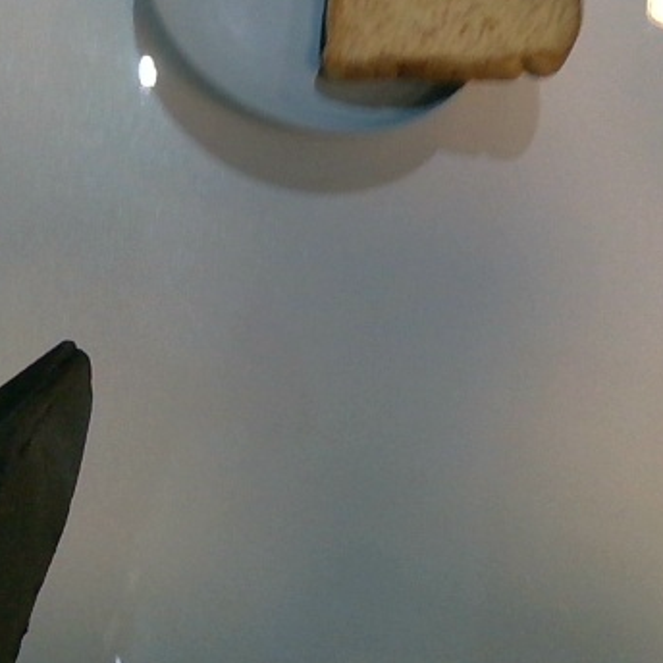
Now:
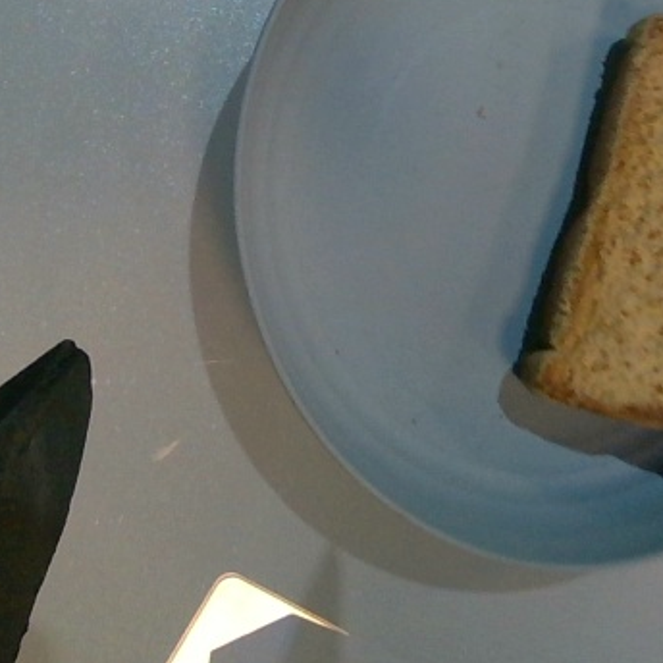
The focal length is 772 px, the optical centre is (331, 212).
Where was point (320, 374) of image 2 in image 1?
[218, 83]
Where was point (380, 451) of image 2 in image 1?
[258, 114]
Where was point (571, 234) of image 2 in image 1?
[328, 1]
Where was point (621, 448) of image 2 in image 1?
[389, 102]
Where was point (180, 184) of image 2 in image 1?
[126, 18]
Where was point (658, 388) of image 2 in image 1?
[383, 46]
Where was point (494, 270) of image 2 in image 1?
[296, 30]
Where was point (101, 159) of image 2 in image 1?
[84, 13]
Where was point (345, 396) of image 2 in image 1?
[234, 92]
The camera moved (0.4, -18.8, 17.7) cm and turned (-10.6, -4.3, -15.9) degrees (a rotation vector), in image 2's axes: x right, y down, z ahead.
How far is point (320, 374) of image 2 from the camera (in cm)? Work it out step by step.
Match in image 1: (218, 83)
Lens distortion: small
Without the rotation = (218, 83) rotated by (10.6, 4.3, 15.9) degrees = (333, -87)
Disparity in y = -87 - 374 = -461 px
Pixels from centre = -87 - 212 = -299 px
Depth = (focal length * move down - pixels from centre * move ahead) / disparity = (772 * (-18.8) - (-299) * 17.7) / (-461) = (-14513.6 - (-5292.3)) / (-461) = -9221.3 / (-461) = 20.0 cm
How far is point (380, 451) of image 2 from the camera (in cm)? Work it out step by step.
Match in image 1: (258, 114)
Lens distortion: small
Without the rotation = (258, 114) rotated by (10.6, 4.3, 15.9) degrees = (365, -43)
Disparity in y = -43 - 451 = -494 px
Pixels from centre = -43 - 212 = -255 px
Depth = (focal length * move down - pixels from centre * move ahead) / disparity = (772 * (-18.8) - (-255) * 17.7) / (-494) = (-14513.6 - (-4513.5)) / (-494) = -10000.1 / (-494) = 20.2 cm
